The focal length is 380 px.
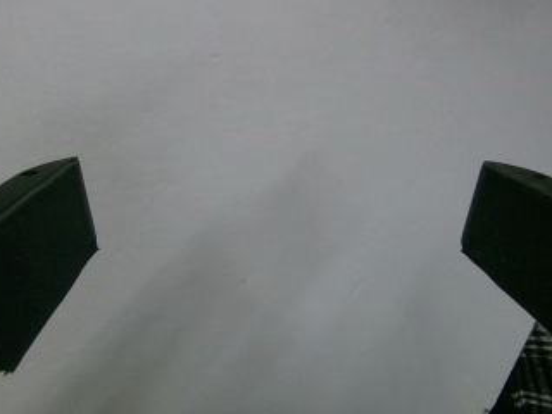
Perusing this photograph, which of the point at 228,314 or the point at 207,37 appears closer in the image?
the point at 228,314

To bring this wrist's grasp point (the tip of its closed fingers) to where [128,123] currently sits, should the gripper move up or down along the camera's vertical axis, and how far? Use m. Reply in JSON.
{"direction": "up", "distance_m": 0.032}

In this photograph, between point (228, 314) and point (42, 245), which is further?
point (228, 314)

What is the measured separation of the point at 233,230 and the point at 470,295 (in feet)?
0.34

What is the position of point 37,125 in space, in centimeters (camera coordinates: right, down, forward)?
(-10.1, -3.5, 15.3)

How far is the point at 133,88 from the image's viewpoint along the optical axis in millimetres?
167

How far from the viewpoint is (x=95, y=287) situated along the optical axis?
13.3cm

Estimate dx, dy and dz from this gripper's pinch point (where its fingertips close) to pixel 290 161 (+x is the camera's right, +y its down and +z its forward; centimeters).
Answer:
(0.7, -1.6, 6.0)

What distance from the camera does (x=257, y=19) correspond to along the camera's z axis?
0.645 ft

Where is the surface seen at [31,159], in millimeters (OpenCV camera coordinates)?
(-99, -19, 146)

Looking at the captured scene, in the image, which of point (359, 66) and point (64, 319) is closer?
point (64, 319)

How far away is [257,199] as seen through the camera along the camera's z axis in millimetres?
158

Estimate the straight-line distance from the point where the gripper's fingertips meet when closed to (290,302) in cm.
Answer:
5.5

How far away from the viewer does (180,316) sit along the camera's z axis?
5.30 inches

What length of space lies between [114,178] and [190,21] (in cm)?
9.4

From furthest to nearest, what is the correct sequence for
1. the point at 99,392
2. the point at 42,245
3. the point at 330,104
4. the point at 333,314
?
the point at 330,104, the point at 333,314, the point at 99,392, the point at 42,245

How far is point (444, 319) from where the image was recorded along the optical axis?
0.15 metres

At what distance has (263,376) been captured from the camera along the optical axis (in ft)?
0.43

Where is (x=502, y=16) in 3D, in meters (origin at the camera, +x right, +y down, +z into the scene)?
(0.137, -0.116, 0.232)

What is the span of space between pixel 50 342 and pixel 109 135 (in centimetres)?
8.4

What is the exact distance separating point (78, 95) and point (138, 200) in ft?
0.19

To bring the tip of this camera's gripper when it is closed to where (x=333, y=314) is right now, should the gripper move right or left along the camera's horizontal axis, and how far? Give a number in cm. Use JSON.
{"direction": "right", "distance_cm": 2.3}

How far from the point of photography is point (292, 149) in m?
0.17

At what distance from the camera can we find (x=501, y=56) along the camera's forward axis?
0.22 metres

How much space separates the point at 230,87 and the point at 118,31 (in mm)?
62

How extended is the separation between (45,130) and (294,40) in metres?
0.13

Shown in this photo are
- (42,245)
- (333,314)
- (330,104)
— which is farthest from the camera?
(330,104)
